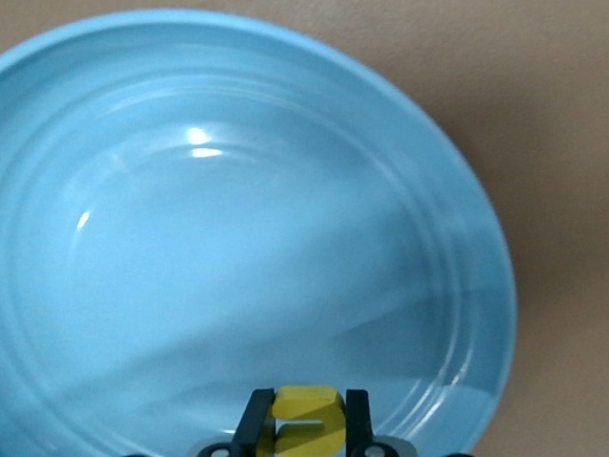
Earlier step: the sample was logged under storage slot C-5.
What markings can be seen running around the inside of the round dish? Faint concentric rings run around its inside.
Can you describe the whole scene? A large, glossy blue dish fills most of the view and is cut off at the left and bottom edges. It rests on a plain brown surface, with a shadow to its right. The yellow and black tips of a gripper reach in from the bottom.
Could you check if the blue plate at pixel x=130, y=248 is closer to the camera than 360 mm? Yes.
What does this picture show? It shows a shiny blue plate or shallow dish on a brown surface, with a yellow and black gripper at the bottom edge.
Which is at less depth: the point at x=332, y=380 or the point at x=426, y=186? Going with the point at x=426, y=186.
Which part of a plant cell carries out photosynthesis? The chloroplast
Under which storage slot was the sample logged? Slot C-5
